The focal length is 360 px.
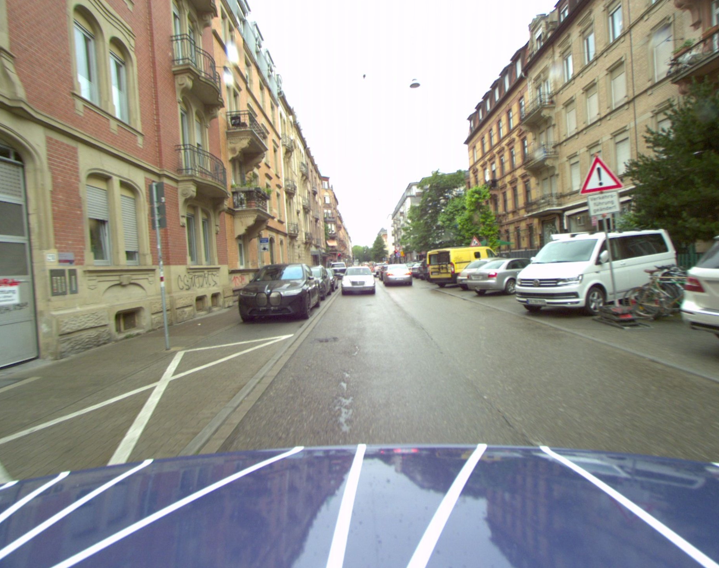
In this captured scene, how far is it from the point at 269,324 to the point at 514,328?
6.59 metres

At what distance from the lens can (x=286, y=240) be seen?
27.1 meters

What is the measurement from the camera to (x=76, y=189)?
286 inches

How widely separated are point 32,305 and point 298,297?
5.44 meters

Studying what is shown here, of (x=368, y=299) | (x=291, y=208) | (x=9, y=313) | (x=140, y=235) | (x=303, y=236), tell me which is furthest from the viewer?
(x=303, y=236)

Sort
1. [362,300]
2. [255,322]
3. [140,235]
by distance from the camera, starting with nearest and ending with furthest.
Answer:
[140,235] → [255,322] → [362,300]

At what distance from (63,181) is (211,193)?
5351 millimetres

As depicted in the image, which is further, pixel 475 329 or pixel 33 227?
pixel 475 329

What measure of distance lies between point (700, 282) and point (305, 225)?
34552mm

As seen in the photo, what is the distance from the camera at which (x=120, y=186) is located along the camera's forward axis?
8.68 metres

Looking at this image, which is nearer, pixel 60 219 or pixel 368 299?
pixel 60 219

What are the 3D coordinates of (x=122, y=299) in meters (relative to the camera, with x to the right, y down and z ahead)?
(-5.63, 0.36, 8.57)

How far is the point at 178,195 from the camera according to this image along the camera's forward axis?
1095 centimetres

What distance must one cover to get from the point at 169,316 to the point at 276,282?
3.49 meters

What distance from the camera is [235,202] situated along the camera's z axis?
15.9m

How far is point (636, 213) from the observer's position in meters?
13.6

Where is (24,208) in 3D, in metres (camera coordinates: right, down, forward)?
(-5.90, -1.34, 6.29)

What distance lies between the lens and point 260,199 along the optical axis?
1774cm

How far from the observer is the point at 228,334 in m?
9.18

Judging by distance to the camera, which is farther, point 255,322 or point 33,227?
point 255,322

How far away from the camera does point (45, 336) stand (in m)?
6.43

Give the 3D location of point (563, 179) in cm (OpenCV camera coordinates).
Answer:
(1409, -718, 2401)

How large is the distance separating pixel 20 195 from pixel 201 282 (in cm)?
627
